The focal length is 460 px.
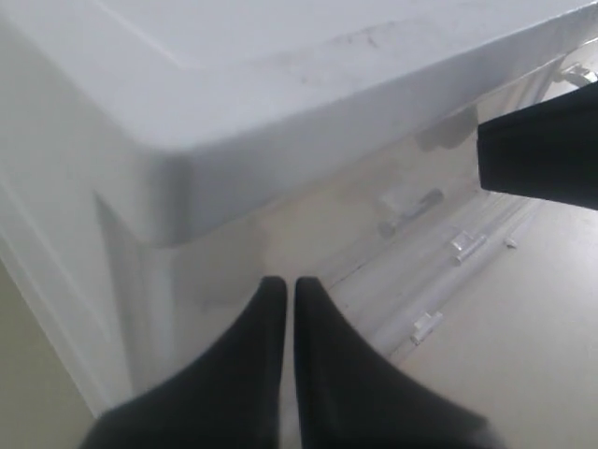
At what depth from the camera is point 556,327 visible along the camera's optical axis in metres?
0.35

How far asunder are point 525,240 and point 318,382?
0.42 meters

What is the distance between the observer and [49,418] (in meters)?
0.26

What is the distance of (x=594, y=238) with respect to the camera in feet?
1.46

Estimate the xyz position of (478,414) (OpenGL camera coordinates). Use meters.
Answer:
(0.115, -0.133, -0.293)

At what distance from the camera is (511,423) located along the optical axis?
29.2cm

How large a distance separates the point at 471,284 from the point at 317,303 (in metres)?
0.31

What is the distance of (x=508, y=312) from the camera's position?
1.181ft

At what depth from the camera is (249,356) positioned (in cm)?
7.7

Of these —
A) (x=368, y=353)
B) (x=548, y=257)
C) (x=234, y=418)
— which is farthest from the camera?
(x=548, y=257)

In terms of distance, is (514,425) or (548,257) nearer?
(514,425)

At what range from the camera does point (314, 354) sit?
8.1 centimetres

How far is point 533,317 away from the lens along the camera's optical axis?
0.36 meters

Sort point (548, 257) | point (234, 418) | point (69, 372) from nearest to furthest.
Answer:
point (234, 418) → point (69, 372) → point (548, 257)

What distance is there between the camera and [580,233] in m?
0.45

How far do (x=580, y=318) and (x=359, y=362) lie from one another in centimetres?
36.4

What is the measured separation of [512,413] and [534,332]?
7.5 cm

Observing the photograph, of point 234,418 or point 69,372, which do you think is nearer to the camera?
point 234,418

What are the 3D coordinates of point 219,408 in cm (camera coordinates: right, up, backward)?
(-1.0, -2.6, -5.8)

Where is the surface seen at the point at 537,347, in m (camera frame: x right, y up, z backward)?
(0.175, -0.105, -0.338)

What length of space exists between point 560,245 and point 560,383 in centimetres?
15.4

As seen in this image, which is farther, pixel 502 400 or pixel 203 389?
pixel 502 400

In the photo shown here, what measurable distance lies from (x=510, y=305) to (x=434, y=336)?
3.05 inches
